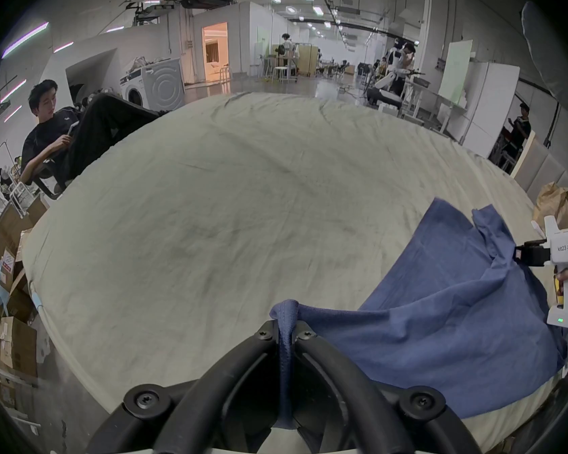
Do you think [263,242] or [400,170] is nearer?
[263,242]

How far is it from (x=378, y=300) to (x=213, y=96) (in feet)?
3.64

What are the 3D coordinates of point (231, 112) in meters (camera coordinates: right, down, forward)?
(-0.177, -0.393, 0.571)

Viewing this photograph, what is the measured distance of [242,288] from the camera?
0.18 metres

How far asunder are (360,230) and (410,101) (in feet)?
15.26

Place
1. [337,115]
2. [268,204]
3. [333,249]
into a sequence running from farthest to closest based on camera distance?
1. [337,115]
2. [268,204]
3. [333,249]

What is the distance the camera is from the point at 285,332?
0.302 ft

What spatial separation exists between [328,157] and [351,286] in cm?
26.9

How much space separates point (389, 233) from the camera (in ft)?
0.77

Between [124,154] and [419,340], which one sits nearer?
[419,340]

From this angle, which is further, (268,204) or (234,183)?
(234,183)

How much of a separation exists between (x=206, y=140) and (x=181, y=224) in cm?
27.7

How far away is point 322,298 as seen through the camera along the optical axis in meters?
0.18

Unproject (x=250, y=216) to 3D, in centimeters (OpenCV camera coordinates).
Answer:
(-4.3, -1.4, 24.6)

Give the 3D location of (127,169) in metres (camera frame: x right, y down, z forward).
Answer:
(-0.369, -0.142, 0.344)

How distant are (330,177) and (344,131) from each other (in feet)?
0.85

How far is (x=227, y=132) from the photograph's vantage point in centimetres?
44.2

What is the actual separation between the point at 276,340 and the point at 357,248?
166mm

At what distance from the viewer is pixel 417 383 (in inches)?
4.05

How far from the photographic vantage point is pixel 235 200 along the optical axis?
0.872 feet

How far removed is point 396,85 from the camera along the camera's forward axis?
2791 millimetres

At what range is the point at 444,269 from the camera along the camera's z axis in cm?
19.3

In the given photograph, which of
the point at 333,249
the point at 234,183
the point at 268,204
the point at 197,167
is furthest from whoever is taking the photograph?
the point at 197,167
